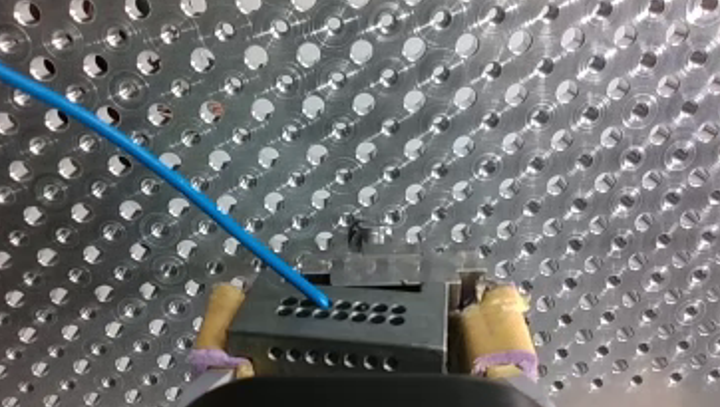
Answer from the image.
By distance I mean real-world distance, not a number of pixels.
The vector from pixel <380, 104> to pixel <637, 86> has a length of 10.1 cm.
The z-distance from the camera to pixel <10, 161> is 23.9 cm.
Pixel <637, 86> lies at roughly 23.8 cm from the camera.
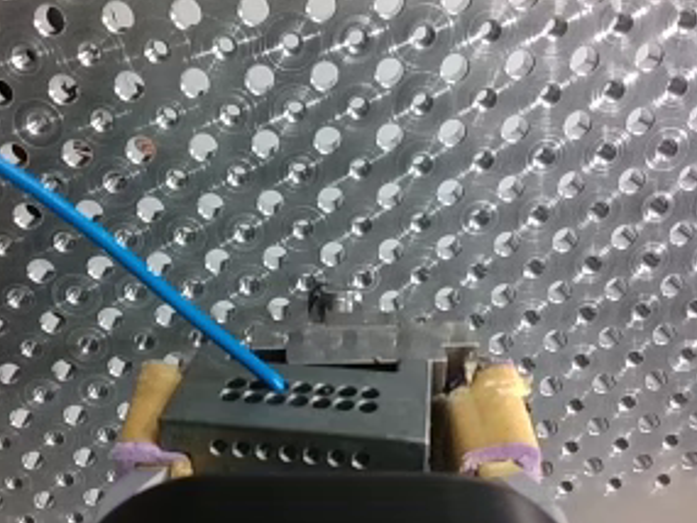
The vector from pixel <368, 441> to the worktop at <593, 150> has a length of 14.8 cm.
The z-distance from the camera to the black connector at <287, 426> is 14.2 cm.
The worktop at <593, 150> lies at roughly 24.5 cm from the camera.
